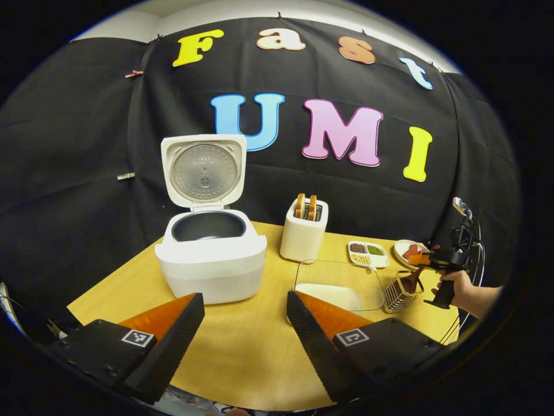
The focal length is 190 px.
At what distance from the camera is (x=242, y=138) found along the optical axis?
0.46 m

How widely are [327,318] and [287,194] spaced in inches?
28.21

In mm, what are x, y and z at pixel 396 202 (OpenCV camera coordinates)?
(559, -32, 729)

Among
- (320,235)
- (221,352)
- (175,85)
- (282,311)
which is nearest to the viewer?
(221,352)

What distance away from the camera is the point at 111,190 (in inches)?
25.70

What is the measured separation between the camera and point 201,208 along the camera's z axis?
0.53 metres

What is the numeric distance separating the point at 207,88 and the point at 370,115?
29.18 inches

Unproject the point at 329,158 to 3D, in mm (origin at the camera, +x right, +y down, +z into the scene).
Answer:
(226, -232, 725)

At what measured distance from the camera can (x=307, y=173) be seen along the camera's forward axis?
758 millimetres

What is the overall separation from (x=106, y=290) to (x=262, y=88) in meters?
1.02

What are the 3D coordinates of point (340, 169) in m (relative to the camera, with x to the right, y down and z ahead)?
(0.273, -0.180, 0.733)

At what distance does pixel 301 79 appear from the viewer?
2.007 feet

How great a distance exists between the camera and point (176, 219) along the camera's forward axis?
0.47m

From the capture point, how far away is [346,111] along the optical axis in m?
0.64

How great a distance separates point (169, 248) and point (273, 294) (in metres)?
0.29

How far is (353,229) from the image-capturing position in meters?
0.80

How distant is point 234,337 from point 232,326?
0.107 ft

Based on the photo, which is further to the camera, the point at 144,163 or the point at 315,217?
the point at 144,163

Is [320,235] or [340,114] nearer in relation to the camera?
[320,235]

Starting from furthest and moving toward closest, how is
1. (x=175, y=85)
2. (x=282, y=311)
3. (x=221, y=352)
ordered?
(x=175, y=85), (x=282, y=311), (x=221, y=352)

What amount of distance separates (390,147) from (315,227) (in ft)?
1.78

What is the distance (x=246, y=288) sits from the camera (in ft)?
1.17
